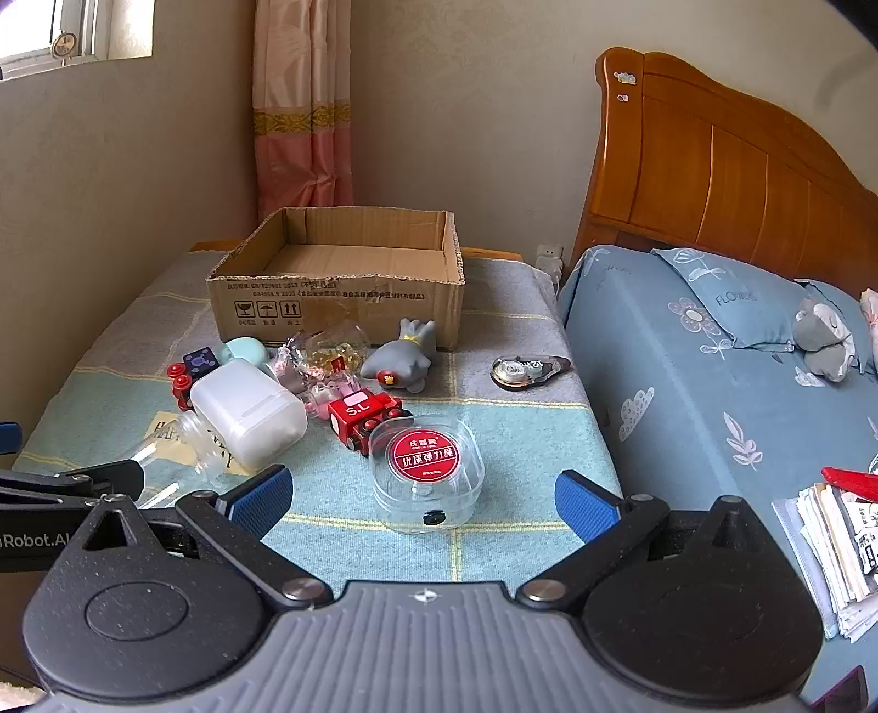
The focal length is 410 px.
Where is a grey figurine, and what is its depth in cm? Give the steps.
Pixel: (404, 357)
Endpoints: (382, 345), (431, 361)
Size in pixels = √((431 - 382)² + (361 - 345)²) = 52 px
True size ≈ 4.6 cm
Distance = focal length · true size / size in pixels = 410 · 4.6 / 52 = 36.3 cm
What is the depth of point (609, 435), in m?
0.801
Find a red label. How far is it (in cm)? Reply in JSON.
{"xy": [426, 472], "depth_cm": 25.4}
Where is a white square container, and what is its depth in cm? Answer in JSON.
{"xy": [247, 412], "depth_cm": 27.7}
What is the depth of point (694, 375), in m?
0.615
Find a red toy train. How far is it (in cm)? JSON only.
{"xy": [365, 417], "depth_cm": 30.5}
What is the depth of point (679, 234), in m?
0.987
